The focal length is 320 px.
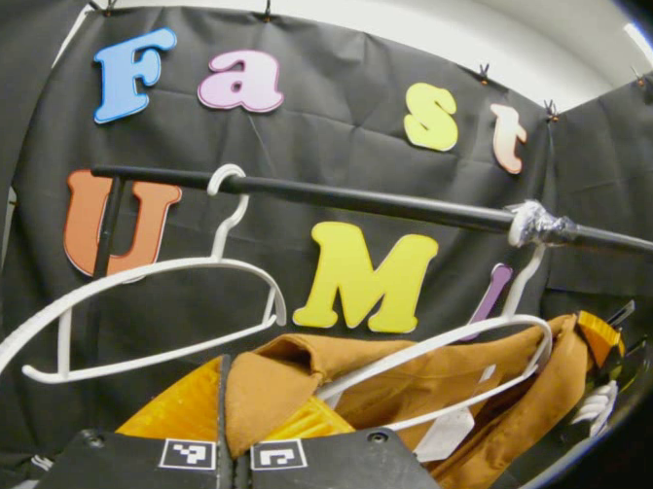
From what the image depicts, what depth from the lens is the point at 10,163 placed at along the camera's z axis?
436mm

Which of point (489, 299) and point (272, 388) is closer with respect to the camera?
point (272, 388)

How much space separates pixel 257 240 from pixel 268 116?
0.342m

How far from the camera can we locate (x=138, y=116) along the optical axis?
1.983 feet

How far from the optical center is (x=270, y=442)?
7.2cm

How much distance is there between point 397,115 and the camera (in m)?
0.766

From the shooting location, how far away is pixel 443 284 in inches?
31.16

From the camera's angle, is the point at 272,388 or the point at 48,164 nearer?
the point at 272,388

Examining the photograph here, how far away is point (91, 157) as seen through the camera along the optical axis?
579mm

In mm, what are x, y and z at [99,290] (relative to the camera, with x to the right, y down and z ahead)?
(-119, 31, 136)

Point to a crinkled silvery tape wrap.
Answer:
(536, 224)

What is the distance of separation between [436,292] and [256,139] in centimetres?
62.7

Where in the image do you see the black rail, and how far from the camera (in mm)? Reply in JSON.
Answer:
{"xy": [376, 203], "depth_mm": 207}

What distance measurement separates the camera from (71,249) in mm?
576

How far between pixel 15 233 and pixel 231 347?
0.676 meters

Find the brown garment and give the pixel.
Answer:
(463, 391)

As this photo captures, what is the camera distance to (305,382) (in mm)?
118

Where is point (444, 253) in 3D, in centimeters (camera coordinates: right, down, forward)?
(31.3, 3.0, 78.5)

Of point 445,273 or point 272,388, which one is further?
point 445,273

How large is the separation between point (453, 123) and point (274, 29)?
0.599 m
